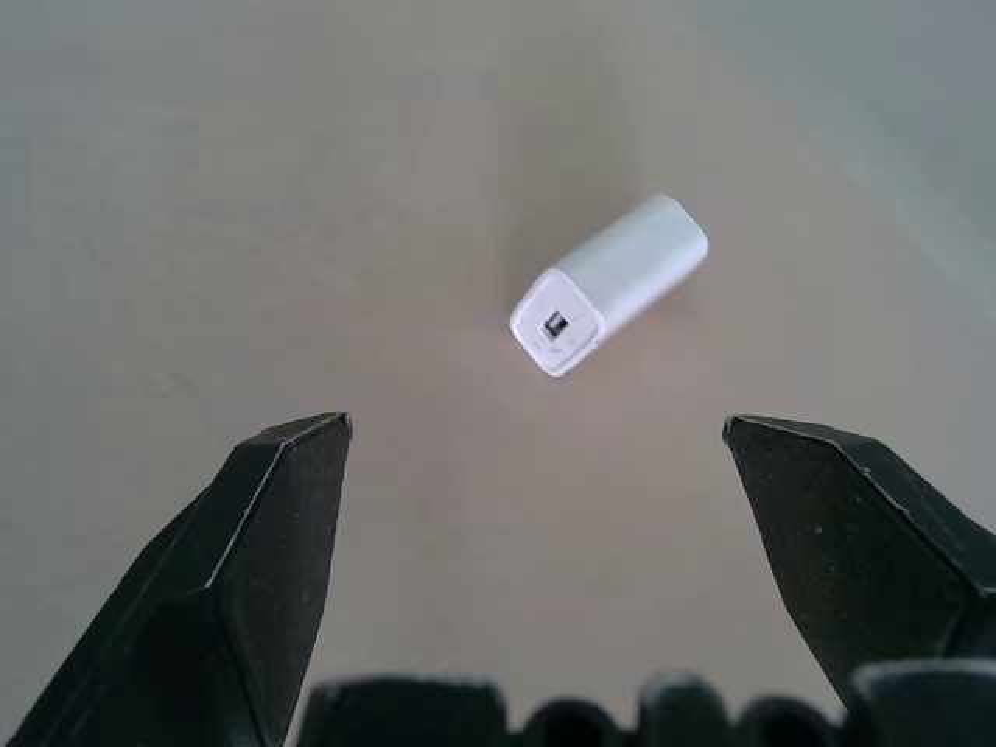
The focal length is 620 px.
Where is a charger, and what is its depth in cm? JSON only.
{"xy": [609, 284], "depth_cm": 15.3}
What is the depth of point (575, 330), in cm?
15.7
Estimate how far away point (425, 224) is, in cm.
18.6
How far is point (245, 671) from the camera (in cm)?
6.2
